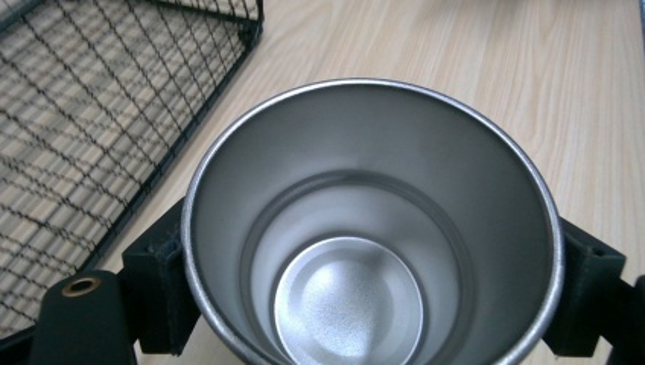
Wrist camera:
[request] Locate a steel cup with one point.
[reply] (x=370, y=228)
